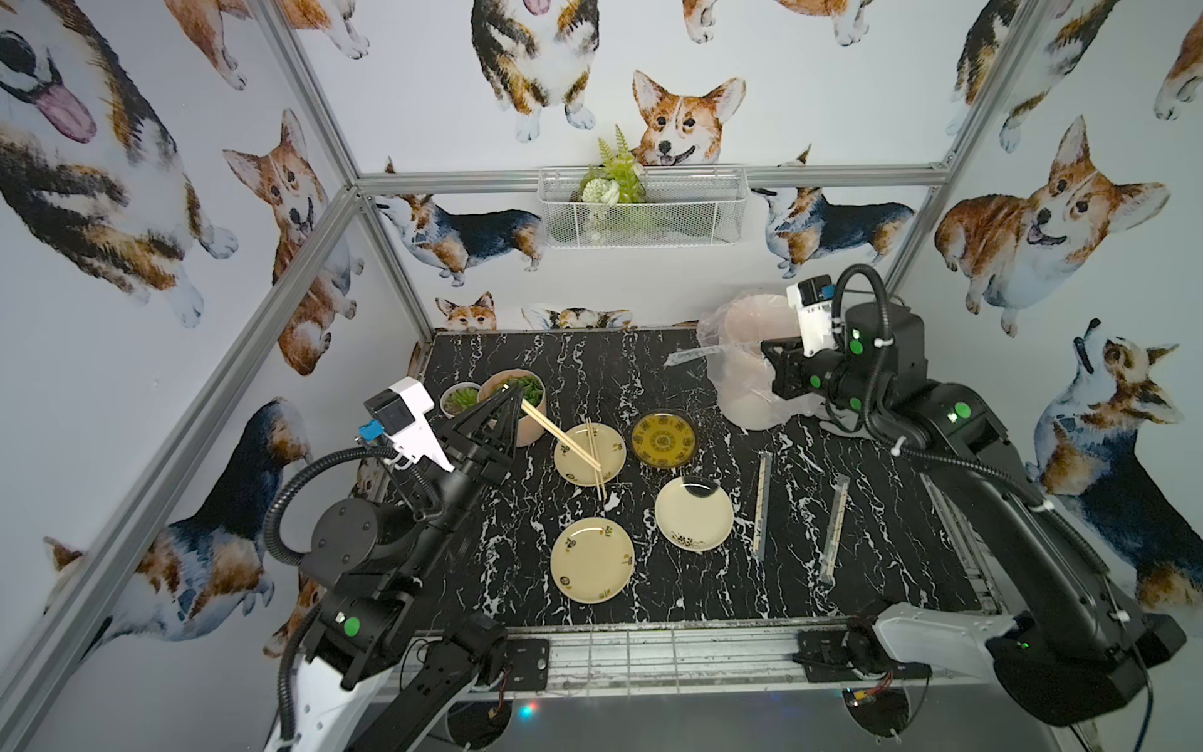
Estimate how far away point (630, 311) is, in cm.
125.9
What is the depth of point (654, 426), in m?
1.048
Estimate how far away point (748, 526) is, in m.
0.903
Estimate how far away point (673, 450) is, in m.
1.004
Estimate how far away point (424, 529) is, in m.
0.440
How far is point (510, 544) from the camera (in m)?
0.884
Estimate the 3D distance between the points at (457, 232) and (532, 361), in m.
0.346
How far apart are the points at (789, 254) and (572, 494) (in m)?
0.750
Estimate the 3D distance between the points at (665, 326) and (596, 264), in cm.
27.0
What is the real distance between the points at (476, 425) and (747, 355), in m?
0.545
